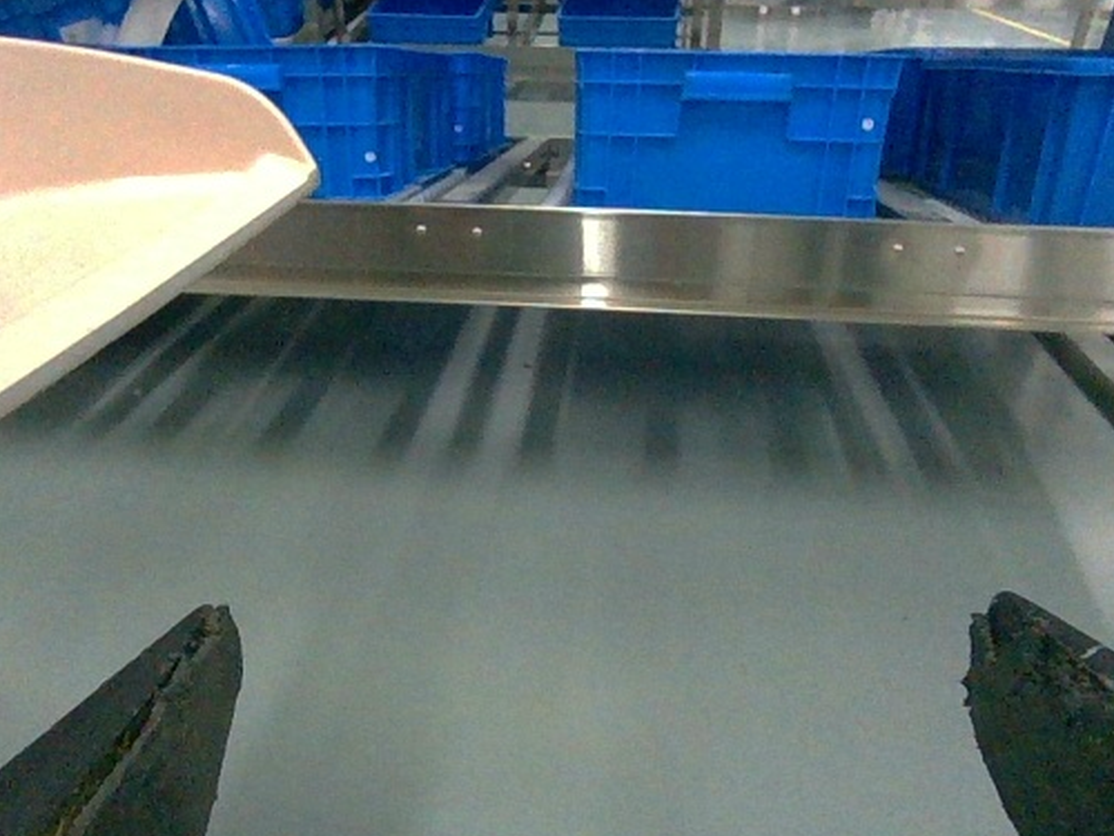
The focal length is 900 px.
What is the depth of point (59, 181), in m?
0.313
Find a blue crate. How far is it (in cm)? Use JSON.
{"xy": [711, 132], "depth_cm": 94.1}
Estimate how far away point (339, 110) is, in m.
1.000
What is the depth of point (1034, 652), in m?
0.088
